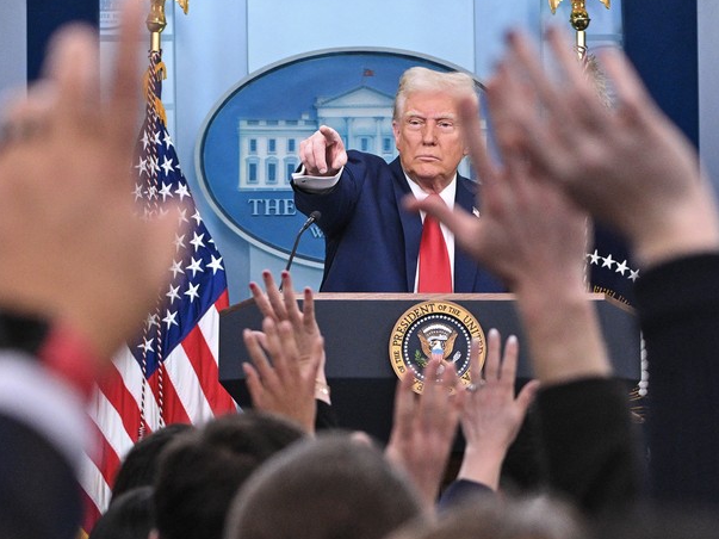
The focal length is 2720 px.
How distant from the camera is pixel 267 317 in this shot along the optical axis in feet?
13.8

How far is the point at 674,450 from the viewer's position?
185 centimetres

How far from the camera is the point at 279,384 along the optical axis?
396cm

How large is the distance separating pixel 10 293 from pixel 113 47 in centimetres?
1065

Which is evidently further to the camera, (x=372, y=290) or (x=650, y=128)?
(x=372, y=290)

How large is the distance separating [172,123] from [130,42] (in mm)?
10445

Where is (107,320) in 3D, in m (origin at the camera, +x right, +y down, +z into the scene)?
(-0.13, 0.03, 1.36)

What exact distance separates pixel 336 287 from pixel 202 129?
444 cm

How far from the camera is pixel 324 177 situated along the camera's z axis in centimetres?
682

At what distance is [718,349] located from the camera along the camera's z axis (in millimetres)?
1799

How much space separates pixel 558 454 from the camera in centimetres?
213

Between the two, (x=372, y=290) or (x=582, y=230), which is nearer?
(x=582, y=230)

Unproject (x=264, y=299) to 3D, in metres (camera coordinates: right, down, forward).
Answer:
(-0.15, 0.05, 4.36)

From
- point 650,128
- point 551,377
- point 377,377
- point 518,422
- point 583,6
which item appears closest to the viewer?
point 650,128

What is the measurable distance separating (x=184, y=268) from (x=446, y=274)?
3270mm

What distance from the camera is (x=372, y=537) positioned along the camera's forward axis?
2.01 meters

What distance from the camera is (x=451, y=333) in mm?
6153

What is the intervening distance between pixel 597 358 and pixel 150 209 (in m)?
8.43

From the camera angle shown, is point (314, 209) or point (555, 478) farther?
point (314, 209)

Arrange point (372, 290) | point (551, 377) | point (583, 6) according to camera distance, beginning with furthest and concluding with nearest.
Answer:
point (583, 6) → point (372, 290) → point (551, 377)

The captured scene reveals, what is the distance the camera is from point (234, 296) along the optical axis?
11.8m

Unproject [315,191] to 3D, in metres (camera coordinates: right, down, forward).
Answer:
(-0.11, -0.20, 6.88)

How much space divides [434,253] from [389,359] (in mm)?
1400
